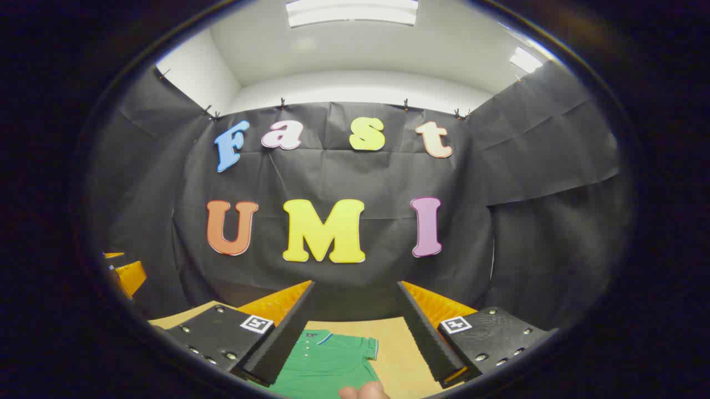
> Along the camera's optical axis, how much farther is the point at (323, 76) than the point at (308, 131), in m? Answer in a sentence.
The difference in camera distance, the point at (323, 76) minus the point at (308, 131), is 0.544 meters.
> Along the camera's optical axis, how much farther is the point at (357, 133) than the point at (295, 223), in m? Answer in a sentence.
The difference in camera distance, the point at (357, 133) minus the point at (295, 223), is 0.247 meters.
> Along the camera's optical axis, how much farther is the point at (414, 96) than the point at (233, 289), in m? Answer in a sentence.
The difference in camera distance, the point at (414, 96) minus the point at (233, 289), is 0.770 meters.
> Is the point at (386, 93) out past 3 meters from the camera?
No
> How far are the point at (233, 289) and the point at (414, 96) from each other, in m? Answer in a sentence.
The vector from the point at (233, 289) to the point at (414, 96) has a length of 2.190 meters.
